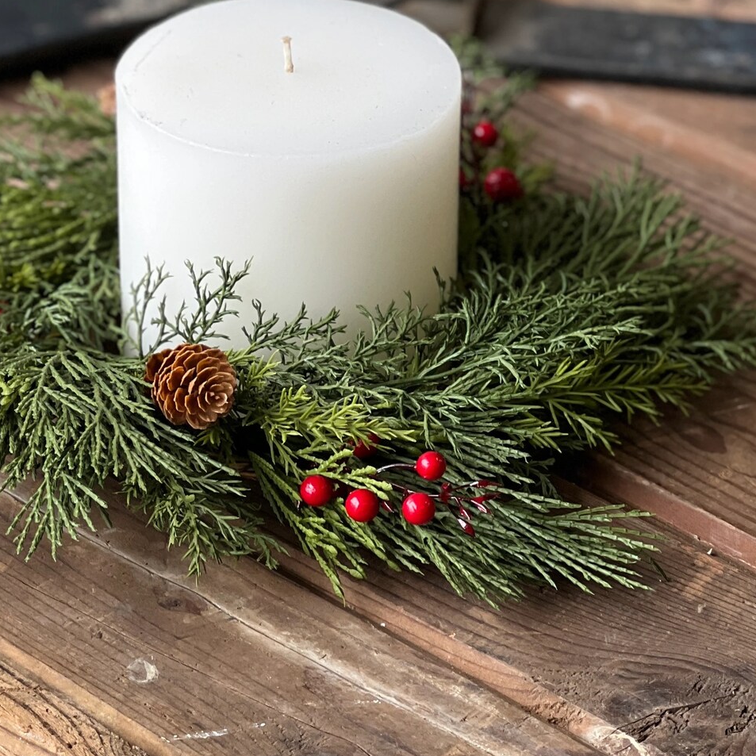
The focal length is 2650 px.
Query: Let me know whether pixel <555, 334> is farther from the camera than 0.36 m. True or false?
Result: True
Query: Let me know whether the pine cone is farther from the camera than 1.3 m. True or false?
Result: False
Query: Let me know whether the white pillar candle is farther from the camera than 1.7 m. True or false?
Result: False
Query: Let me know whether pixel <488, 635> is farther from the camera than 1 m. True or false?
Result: False
